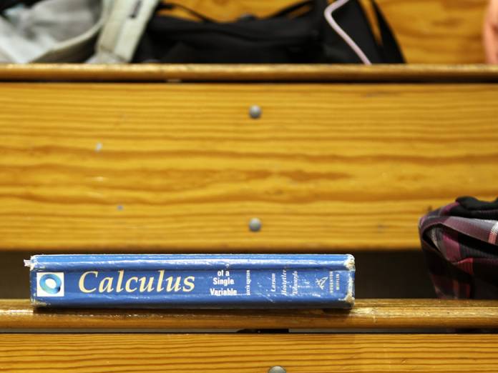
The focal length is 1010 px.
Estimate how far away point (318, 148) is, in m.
1.206
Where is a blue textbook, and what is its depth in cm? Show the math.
Position in the image: (194, 280)
Endpoints: (31, 280), (351, 280)
Span in the image = 351 - 31 = 320 px
Physical span ≈ 25.8 cm
Depth = focal length * physical span / span in the image = 1010 * 25.8 / 320 = 81.4 cm
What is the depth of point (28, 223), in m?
1.173
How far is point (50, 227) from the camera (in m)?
1.176
